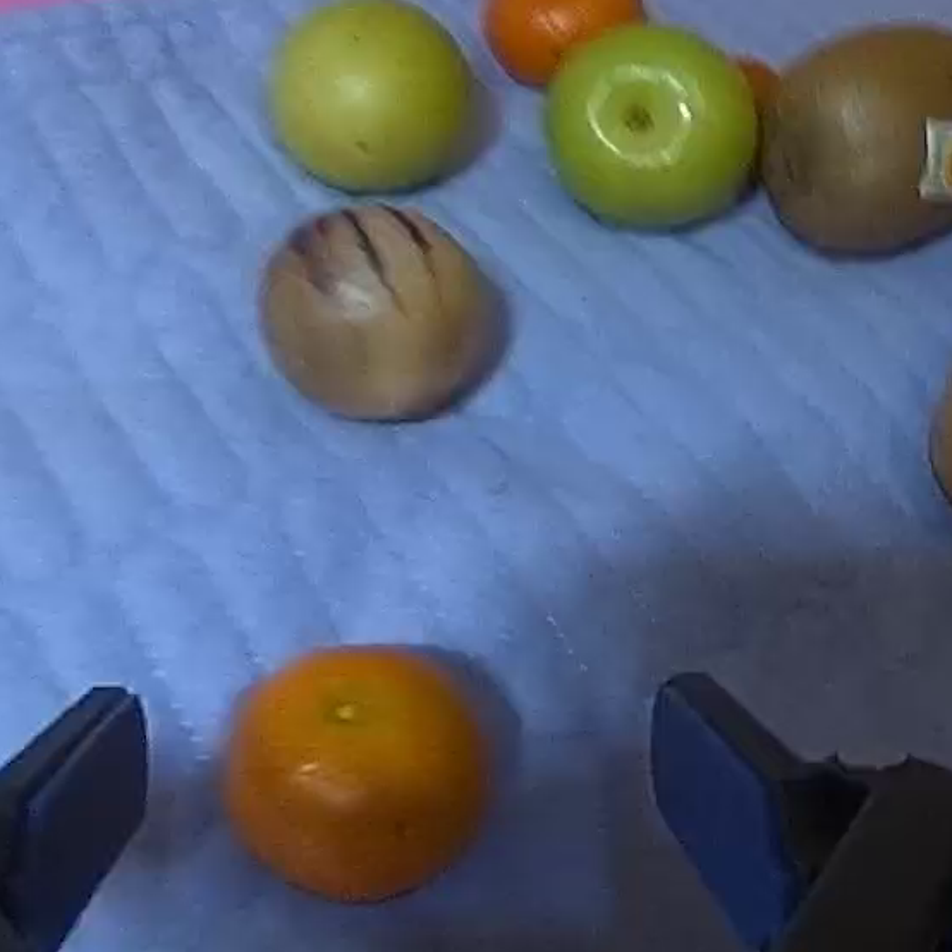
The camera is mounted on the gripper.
### Tell me the distance from the viewpoint to the striped brown fruit at (380, 317). (Unit: mm) Digits only.
229

### Does the striped brown fruit at (380, 317) measure wider than 88 mm across? True or false?
False.

### What's the large orange at (353, 758)'s width, in mm? Digits only.
38

